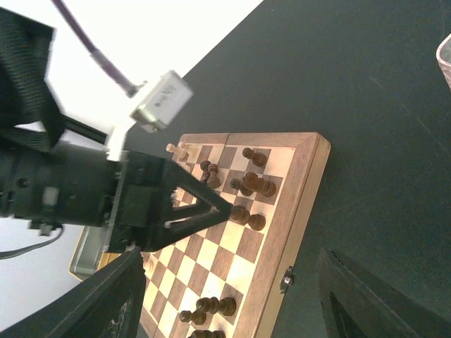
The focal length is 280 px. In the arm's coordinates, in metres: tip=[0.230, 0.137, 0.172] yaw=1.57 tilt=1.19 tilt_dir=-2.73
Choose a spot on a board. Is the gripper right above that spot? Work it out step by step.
Board: at (229, 260)
Where the gripper would land: (399, 305)
Offset right in the image ≈ -0.145 m
Offset up in the image ≈ 0.055 m
Image right, in the arm's axes = (cos(yaw), sin(yaw)) = (cos(1.57), sin(1.57)) = (0.001, 1.000)
Image up, in the arm's axes = (-sin(yaw), cos(yaw)) = (-1.000, 0.001)
Move = offset right × image right + offset up × image up = -0.145 × (0.001, 1.000) + 0.055 × (-1.000, 0.001) = (-0.055, -0.145) m
Target = tip + move = (0.230, 0.137) + (-0.055, -0.145) = (0.175, -0.008) m
Length of the move = √((-0.055)² + (-0.145)²) = 0.155 m
Lined up (within 0.02 m)? 0.155 ≥ 0.02, so no
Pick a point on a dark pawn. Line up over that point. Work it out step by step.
Dark pawn: at (212, 305)
Where the gripper would land: (399, 305)
Offset right in the image ≈ -0.140 m
Offset up in the image ≈ 0.007 m
Image right, in the arm's axes = (cos(yaw), sin(yaw)) = (cos(1.57), sin(1.57)) = (0.001, 1.000)
Image up, in the arm's axes = (-sin(yaw), cos(yaw)) = (-1.000, 0.001)
Move = offset right × image right + offset up × image up = -0.140 × (0.001, 1.000) + 0.007 × (-1.000, 0.001) = (-0.007, -0.140) m
Target = tip + move = (0.230, 0.137) + (-0.007, -0.140) = (0.223, -0.003) m
Length of the move = √((-0.007)² + (-0.140)²) = 0.140 m
Lined up already (within 0.02 m)? 0.140 ≥ 0.02, so no
